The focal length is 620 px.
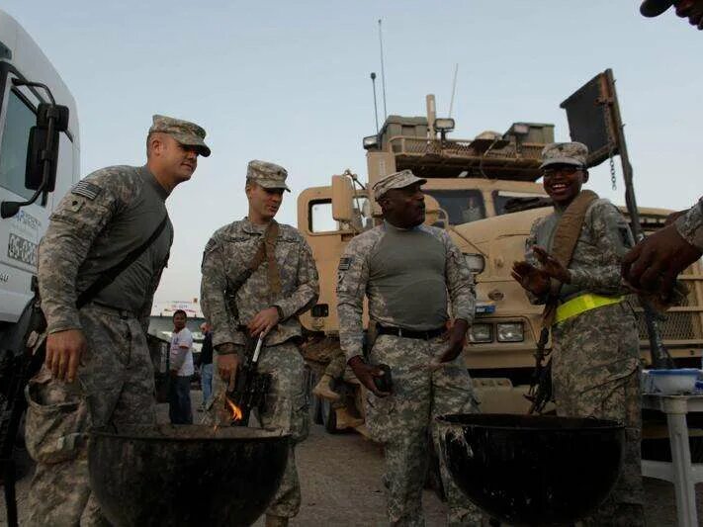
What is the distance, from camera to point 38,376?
241 centimetres

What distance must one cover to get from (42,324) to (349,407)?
3718 millimetres

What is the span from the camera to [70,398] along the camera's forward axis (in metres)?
2.38

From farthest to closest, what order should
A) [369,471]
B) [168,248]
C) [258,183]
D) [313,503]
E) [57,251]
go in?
[369,471]
[313,503]
[258,183]
[168,248]
[57,251]

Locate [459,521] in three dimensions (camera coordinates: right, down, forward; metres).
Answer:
(0.51, 1.22, 2.96)

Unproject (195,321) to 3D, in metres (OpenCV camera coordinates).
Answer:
(-4.85, 1.81, 19.27)

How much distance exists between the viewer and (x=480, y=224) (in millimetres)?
5079

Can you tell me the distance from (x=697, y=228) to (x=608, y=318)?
1691 mm

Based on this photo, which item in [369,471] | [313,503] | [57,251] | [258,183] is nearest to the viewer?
[57,251]

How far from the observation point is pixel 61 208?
7.96 ft

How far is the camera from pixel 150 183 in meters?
2.75

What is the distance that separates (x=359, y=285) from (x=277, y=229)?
568 millimetres

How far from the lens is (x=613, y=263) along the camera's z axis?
3057mm

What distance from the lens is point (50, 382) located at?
238 centimetres

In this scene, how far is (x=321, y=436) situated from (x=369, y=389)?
5.13 metres

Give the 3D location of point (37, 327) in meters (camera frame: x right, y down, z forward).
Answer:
(-1.26, 0.26, 2.48)

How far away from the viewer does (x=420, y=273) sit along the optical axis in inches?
130

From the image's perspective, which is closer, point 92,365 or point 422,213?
point 92,365

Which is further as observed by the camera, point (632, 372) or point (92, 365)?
point (632, 372)

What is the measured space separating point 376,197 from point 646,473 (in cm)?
204

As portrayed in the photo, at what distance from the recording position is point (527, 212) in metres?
4.98

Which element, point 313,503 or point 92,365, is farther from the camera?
point 313,503

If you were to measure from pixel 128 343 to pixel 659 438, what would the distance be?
348cm
